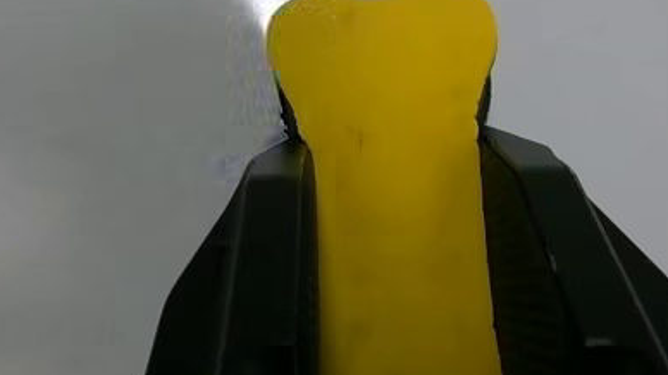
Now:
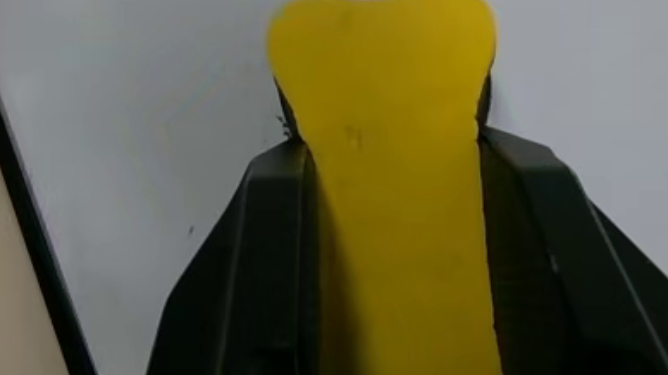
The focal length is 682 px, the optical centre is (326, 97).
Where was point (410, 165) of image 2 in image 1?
moved
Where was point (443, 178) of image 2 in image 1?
moved
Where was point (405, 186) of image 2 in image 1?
moved
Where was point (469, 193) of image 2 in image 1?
moved
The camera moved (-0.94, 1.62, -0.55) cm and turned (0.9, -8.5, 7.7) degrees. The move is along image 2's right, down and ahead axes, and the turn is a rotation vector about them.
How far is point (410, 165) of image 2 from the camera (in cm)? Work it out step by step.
Same point in image 1: it moved, so can't triangulate
Depth: about 9.2 cm
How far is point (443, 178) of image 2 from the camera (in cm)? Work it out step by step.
Same point in image 1: it moved, so can't triangulate
Depth: about 9.2 cm
